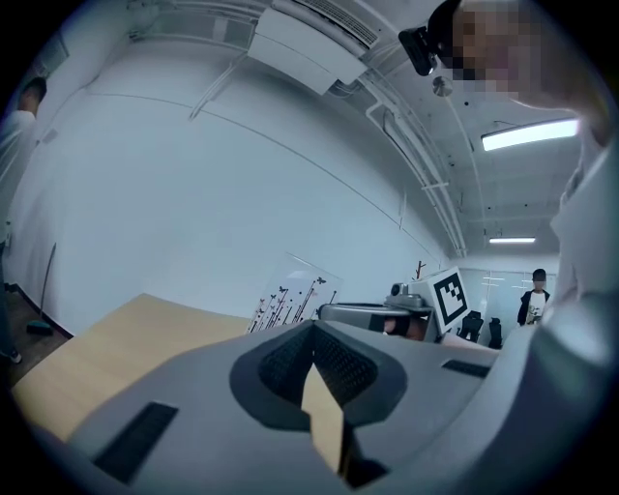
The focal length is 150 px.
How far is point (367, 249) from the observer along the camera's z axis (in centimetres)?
139.6

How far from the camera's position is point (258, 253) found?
922 mm

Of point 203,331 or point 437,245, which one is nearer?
point 203,331

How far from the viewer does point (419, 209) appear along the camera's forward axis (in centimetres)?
205.4

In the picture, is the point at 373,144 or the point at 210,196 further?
the point at 373,144

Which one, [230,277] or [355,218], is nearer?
[230,277]

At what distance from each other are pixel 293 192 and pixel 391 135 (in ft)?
3.654

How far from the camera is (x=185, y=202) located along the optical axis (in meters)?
0.703

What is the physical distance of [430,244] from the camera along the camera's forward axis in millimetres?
2324

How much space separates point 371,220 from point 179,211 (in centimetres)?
160.9

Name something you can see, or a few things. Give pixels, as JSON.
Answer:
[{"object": "card", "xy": [291, 291]}]

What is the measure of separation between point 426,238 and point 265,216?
2.681 meters

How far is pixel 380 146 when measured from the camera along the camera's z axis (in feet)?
5.169

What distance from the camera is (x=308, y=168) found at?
108.1cm

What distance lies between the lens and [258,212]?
91.7 centimetres

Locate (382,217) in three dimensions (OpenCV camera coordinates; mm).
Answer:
(823, -343, 1526)

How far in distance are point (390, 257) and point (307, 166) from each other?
1.347m

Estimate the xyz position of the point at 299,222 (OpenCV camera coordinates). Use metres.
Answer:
(-0.073, -0.179, 1.052)
